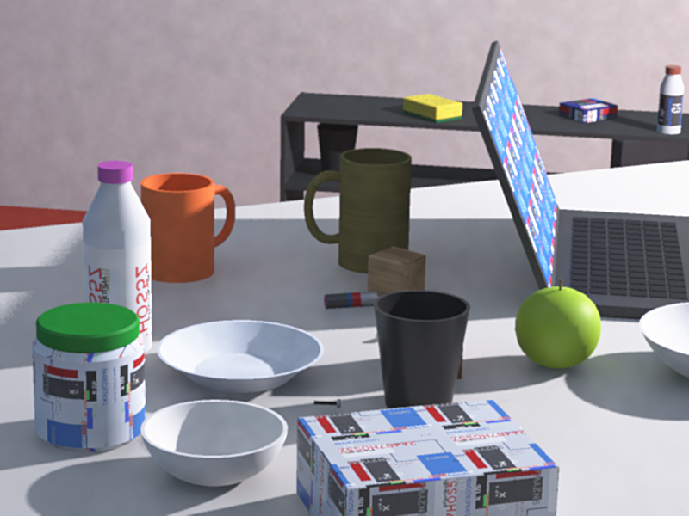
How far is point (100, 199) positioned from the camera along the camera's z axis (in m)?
1.531

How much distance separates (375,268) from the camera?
1724mm

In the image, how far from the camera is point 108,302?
154.2cm

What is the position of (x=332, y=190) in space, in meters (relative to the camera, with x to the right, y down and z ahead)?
(-0.023, -0.133, 3.507)

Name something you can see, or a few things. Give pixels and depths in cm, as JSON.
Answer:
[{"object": "bottle", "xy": [118, 246], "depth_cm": 152.7}, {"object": "plate", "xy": [240, 354], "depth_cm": 155.9}]

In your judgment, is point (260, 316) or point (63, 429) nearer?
point (63, 429)

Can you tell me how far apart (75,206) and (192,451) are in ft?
13.318

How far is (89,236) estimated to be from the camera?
60.37 inches

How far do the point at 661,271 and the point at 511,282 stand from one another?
15.1cm

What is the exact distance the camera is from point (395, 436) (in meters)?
1.254

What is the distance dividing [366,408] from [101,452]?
0.227 m

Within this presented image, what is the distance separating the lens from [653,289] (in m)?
1.728

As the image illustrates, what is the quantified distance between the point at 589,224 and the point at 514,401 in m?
0.501

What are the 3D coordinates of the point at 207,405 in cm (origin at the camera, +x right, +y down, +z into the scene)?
(-10.6, 11.4, 136.9)

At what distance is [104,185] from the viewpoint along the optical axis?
153.0 centimetres

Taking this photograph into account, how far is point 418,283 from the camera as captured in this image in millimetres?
1733

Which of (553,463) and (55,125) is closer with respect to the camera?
(553,463)

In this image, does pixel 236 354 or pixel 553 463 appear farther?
pixel 236 354
